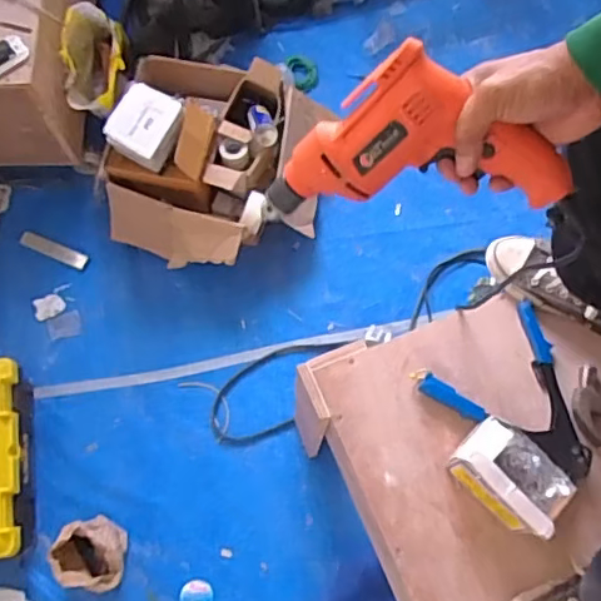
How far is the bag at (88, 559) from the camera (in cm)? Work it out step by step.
Endpoints: (47, 553), (127, 553)
True size ≈ 15.8 cm
Size in pixels = 127 − 47 = 80 px
Focal length ≈ 700 px
Depth = focal length × true size / size in pixels = 700 × 15.8 / 80 = 138.2 cm
